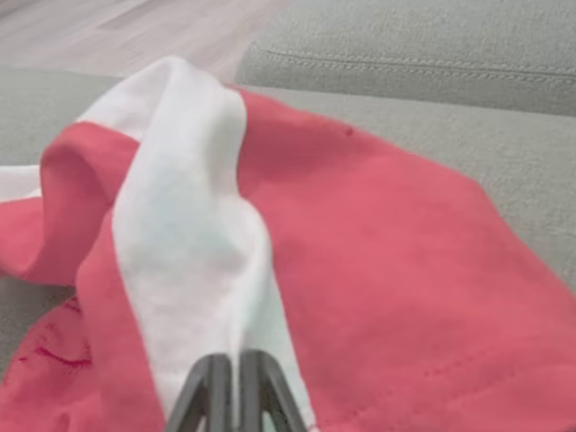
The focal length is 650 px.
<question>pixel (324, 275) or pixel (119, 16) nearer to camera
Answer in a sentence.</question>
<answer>Of pixel (324, 275) and pixel (119, 16), the one in front from the camera's view is pixel (324, 275).</answer>
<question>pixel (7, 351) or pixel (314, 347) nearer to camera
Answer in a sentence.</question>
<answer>Of pixel (7, 351) and pixel (314, 347), the one in front from the camera's view is pixel (314, 347).</answer>
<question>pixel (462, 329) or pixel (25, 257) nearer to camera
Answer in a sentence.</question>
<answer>Of pixel (462, 329) and pixel (25, 257), the one in front from the camera's view is pixel (462, 329).</answer>
